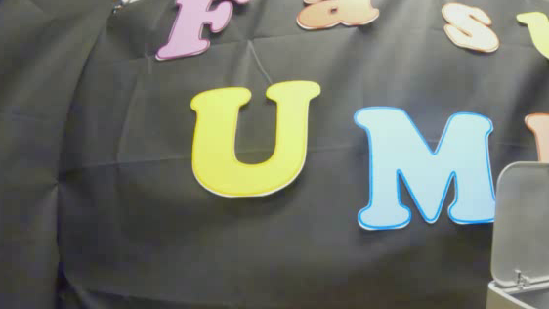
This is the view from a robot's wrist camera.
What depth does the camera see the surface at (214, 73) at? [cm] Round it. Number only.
86
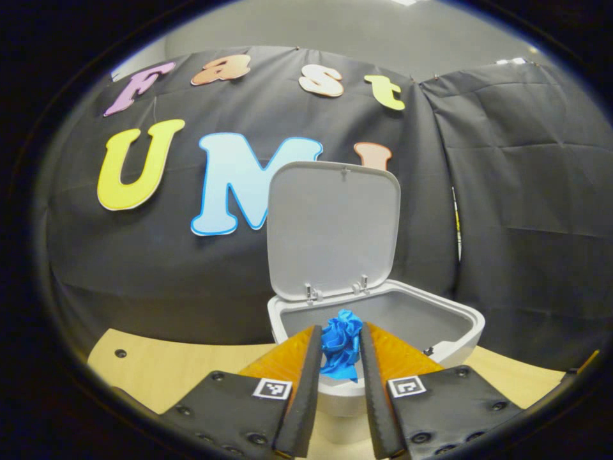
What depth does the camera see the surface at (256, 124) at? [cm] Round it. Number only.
61
